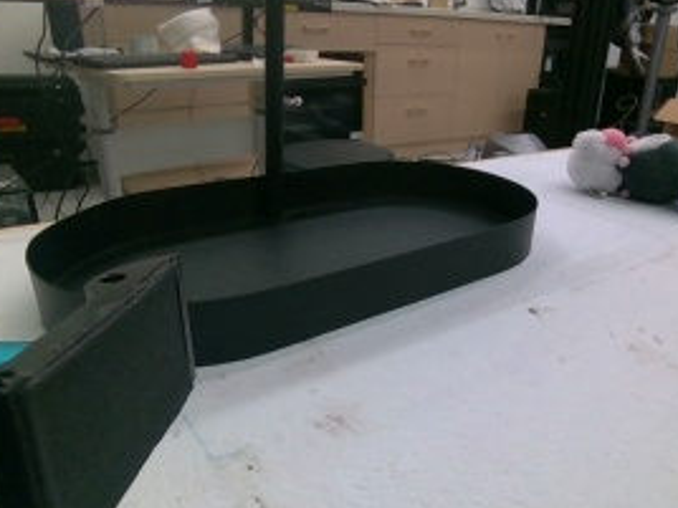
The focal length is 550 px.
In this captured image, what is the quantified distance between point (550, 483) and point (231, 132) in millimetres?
1976

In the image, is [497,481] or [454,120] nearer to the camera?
[497,481]

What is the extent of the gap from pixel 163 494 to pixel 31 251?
0.498 feet

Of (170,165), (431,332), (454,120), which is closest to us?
(431,332)

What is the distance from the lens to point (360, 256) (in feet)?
1.101

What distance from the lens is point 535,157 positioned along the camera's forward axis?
0.579m

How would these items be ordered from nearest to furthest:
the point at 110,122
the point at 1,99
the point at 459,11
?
the point at 110,122, the point at 1,99, the point at 459,11

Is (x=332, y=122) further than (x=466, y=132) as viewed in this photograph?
No

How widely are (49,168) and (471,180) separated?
8.443ft

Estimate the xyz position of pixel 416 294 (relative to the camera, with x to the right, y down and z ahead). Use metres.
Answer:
(0.040, 0.021, 0.278)

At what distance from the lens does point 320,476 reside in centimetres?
17.5

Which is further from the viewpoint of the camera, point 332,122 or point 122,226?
point 332,122

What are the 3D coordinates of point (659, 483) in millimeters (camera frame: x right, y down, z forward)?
(103, 75, 167)

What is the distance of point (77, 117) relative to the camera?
100.19 inches

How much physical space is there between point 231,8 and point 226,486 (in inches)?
84.89

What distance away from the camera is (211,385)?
22.0 centimetres

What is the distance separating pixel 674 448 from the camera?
0.591 ft

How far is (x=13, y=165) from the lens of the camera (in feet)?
8.171

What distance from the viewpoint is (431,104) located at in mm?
3145

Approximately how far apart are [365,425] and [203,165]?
2121 millimetres

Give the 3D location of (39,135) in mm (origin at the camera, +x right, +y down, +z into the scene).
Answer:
(-1280, -513, 2497)

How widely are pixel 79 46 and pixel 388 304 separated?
1.696 meters

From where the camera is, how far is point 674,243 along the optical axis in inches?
14.03
